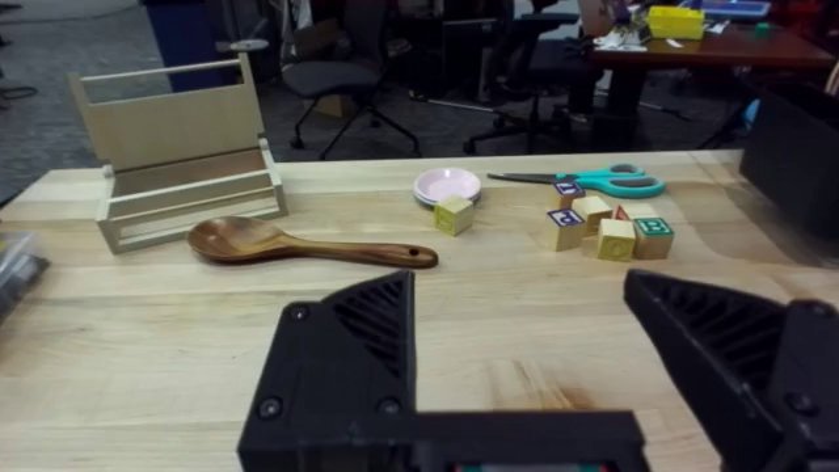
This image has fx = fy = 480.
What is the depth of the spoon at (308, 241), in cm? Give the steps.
Actual span ≈ 23.4 cm
Edges: (186, 237), (414, 245)
Span in pixels = sqrt((414 - 186)^2 + (245 - 237)^2) = 228 px
Depth = focal length * actual span / span in pixels = 480 * 23.4 / 228 = 49.3 cm
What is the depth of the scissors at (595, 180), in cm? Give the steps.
Actual span ≈ 16.9 cm
Edges: (521, 180), (662, 180)
Span in pixels = 662 - 521 = 141 px
Depth = focal length * actual span / span in pixels = 480 * 16.9 / 141 = 57.5 cm
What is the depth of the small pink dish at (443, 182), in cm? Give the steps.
Actual span ≈ 7.9 cm
Edges: (414, 184), (480, 184)
Span in pixels = 480 - 414 = 66 px
Depth = focal length * actual span / span in pixels = 480 * 7.9 / 66 = 57.5 cm
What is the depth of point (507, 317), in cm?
41.3
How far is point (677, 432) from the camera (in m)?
0.322
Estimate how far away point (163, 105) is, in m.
0.548
